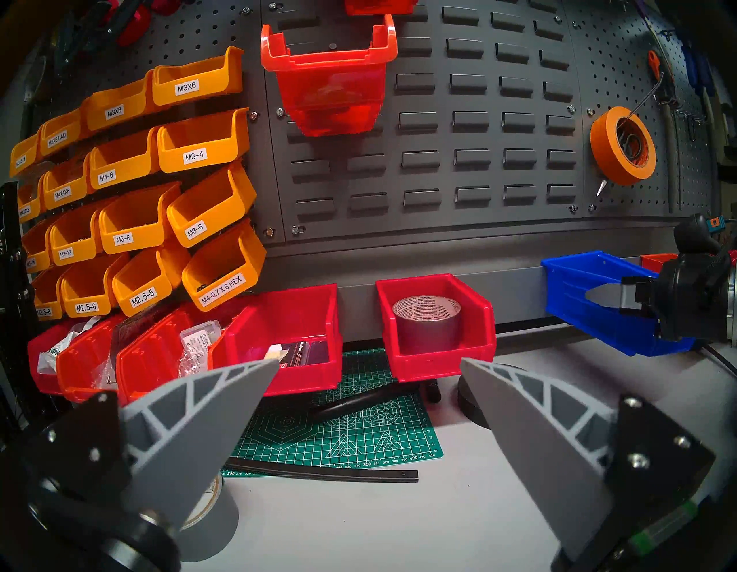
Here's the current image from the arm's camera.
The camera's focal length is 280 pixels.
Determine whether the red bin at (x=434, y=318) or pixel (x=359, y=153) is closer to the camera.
The red bin at (x=434, y=318) is closer to the camera.
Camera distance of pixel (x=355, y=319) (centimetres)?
39.0 cm, roughly.
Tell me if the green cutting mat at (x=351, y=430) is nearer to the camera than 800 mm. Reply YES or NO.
YES
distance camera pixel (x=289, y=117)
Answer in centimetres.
Its depth is about 33.8 cm.
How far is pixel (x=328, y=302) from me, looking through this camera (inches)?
Roughly 14.7 in from the viewpoint.
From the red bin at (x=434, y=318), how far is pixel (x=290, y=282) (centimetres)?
It's about 22.2 cm.
